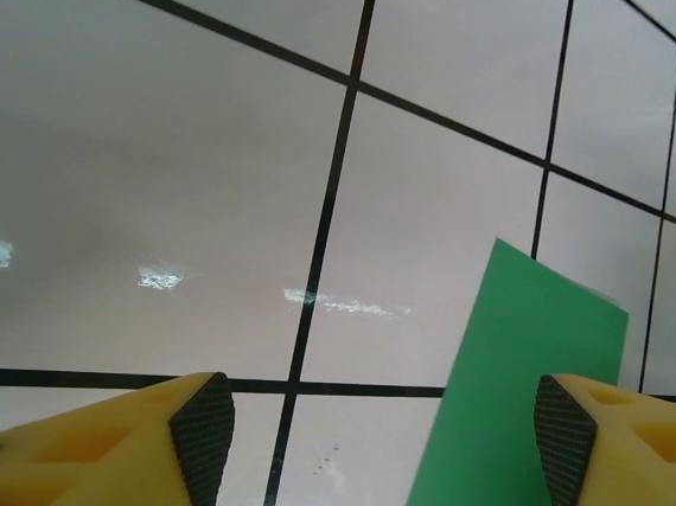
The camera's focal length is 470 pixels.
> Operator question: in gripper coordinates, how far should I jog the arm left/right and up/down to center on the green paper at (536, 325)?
right by 6.8 centimeters; down by 5.8 centimeters
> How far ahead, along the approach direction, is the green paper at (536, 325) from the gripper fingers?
9.5 centimeters
